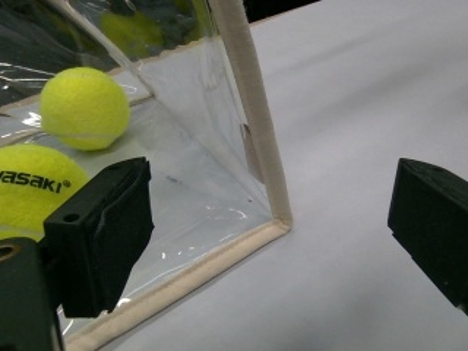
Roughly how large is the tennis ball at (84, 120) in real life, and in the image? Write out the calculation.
True size ≈ 6.5 cm
Edge pixels: (84, 68), (84, 149)
Size in the image = 149 - 68 = 81 px
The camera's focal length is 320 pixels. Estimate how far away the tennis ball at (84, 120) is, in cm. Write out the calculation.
Depth = focal length * true size / size in the image = 320 * 6.5 / 81 = 25.7 cm
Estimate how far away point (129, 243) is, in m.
0.087
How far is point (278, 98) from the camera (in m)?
0.309
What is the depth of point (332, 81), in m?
0.325
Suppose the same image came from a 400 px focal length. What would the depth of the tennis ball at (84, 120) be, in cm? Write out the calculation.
Depth = focal length * true size / size in the image = 400 * 6.5 / 81 = 32.1 cm
